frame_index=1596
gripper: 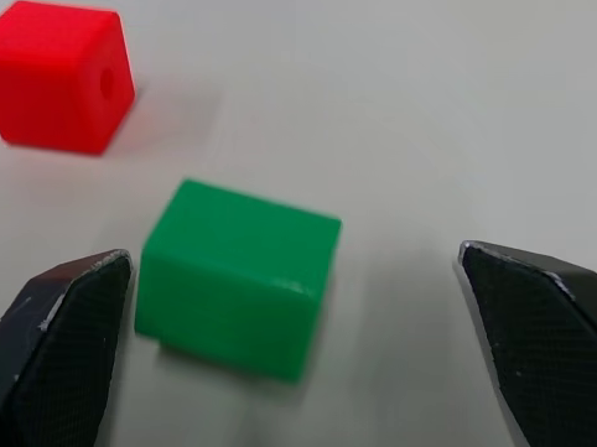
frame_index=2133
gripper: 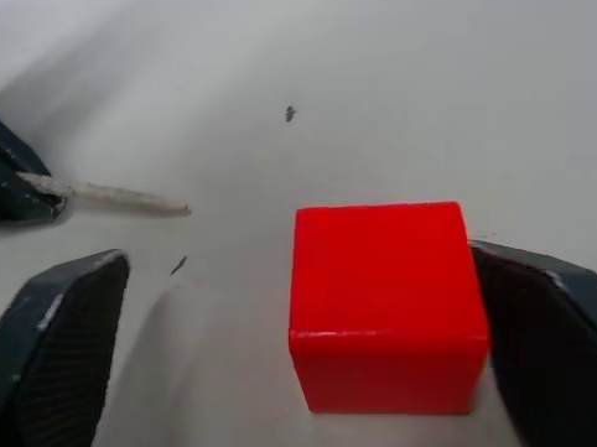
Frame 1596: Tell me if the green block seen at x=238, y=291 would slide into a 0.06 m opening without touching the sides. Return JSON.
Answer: {"estimate": true}
